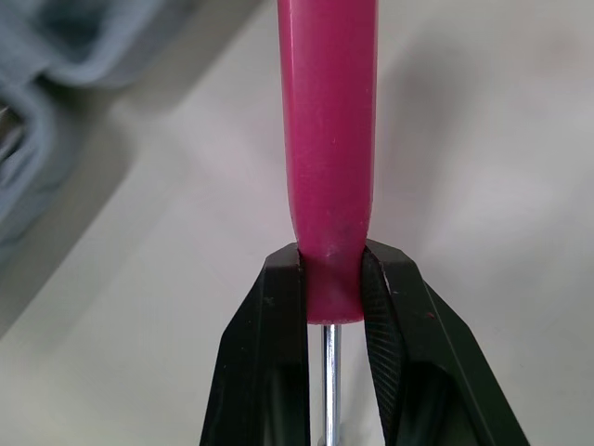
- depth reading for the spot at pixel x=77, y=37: 11 cm
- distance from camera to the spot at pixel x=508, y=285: 11 cm
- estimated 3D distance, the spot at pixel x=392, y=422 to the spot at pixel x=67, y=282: 12 cm
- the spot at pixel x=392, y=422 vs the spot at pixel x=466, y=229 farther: The spot at pixel x=466, y=229
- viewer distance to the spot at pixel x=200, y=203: 12 cm
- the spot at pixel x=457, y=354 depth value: 6 cm
